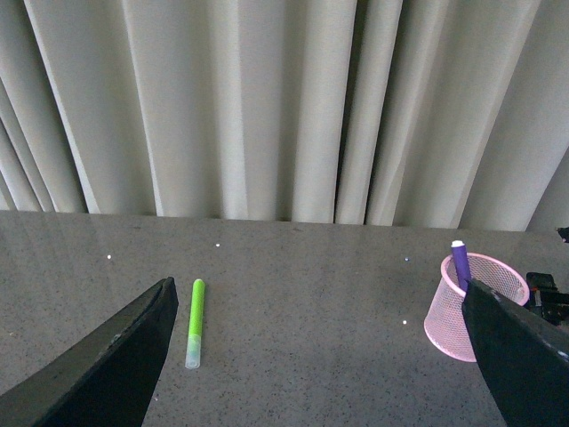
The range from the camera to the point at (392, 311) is 47.9 centimetres.
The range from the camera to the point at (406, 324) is 46.2 centimetres.
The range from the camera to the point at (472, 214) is 69.4 centimetres.
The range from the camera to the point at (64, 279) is 50.2 centimetres.
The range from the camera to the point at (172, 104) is 55.3 centimetres.
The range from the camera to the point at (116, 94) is 57.1 centimetres.
